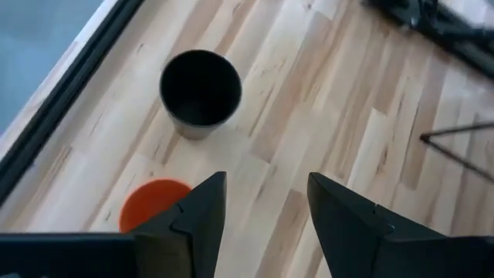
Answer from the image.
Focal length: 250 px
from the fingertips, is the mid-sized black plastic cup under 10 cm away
no

